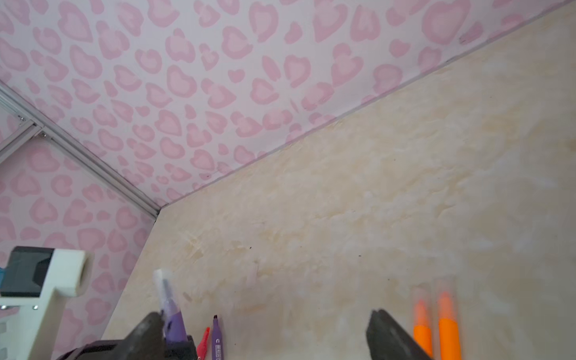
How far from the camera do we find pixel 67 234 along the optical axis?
655 mm

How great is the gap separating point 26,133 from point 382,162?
0.837 metres

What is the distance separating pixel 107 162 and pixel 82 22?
38.1cm

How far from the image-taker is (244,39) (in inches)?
20.66

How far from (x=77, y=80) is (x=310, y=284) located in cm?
68.6

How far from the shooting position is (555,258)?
26.5 cm

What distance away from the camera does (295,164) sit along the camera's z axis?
571 mm

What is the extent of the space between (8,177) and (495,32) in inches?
41.92

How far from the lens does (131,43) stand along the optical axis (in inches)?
21.16

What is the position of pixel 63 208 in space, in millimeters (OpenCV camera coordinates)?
(-604, 73, 662)

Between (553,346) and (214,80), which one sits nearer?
(553,346)

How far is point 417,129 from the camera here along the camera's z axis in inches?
17.60

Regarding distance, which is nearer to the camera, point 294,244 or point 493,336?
point 493,336

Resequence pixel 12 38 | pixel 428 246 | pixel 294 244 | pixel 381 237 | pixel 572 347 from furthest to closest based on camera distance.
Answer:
pixel 12 38 → pixel 294 244 → pixel 381 237 → pixel 428 246 → pixel 572 347

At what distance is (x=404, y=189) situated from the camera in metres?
0.393

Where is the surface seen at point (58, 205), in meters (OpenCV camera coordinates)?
(-0.612, 0.063, 0.653)

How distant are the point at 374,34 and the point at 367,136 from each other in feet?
0.591

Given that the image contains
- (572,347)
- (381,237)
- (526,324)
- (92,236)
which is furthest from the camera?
(92,236)

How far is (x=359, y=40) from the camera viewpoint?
0.517m

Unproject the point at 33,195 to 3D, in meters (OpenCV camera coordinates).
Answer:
(-0.643, 0.037, 0.615)

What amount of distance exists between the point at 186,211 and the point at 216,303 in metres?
0.335

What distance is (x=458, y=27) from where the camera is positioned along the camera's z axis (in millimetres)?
499

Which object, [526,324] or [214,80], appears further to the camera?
[214,80]
